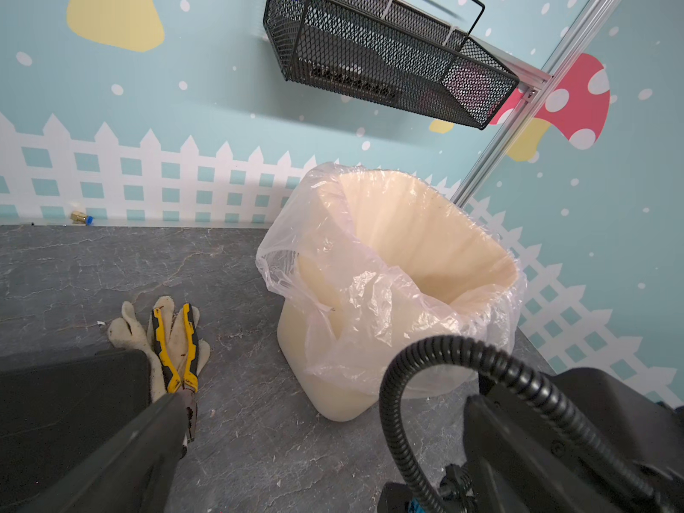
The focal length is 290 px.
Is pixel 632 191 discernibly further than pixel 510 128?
No

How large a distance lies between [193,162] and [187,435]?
414 millimetres

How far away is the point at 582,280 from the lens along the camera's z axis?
680 mm

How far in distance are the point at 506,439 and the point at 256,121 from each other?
551mm

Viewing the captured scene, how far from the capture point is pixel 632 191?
0.607 metres

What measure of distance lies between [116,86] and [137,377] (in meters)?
0.378

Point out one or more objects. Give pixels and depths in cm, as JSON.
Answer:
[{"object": "glove", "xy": [129, 329], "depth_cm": 35.7}, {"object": "pliers", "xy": [190, 339], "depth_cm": 38.4}]

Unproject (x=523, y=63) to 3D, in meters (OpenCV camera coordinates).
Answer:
(0.394, -0.396, 0.648)

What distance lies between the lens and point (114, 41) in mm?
354

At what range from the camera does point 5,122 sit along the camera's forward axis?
0.357 m

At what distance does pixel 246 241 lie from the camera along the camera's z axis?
0.579m

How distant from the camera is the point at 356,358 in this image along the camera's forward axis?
23.1cm

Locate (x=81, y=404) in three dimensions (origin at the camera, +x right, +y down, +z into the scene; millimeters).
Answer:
(-251, 133, 260)

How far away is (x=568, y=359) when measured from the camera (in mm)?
708

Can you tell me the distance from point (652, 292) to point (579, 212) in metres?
0.188

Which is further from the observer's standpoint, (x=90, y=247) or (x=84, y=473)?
(x=90, y=247)

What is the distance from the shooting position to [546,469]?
6.9 centimetres

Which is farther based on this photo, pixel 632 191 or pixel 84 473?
pixel 632 191
